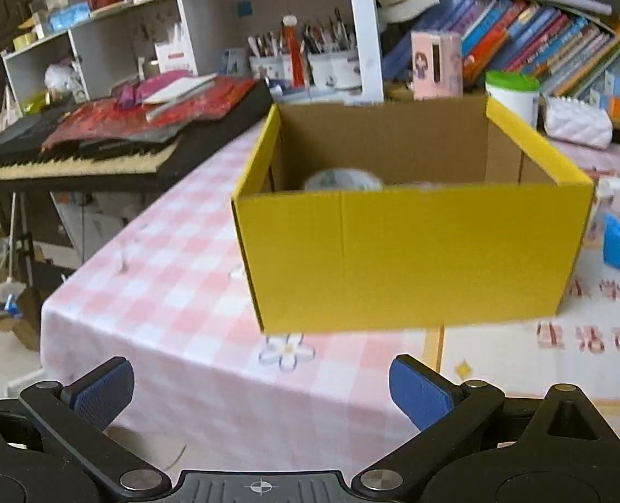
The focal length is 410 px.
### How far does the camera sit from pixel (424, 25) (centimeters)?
68.8 centimeters.

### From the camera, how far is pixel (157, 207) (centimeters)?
51.0 centimeters.

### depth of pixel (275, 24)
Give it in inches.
38.0 inches.

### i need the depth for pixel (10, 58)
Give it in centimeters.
100.1 centimeters.

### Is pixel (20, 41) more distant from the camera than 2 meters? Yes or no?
No.

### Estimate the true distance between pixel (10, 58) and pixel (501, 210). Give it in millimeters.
1493 millimeters.

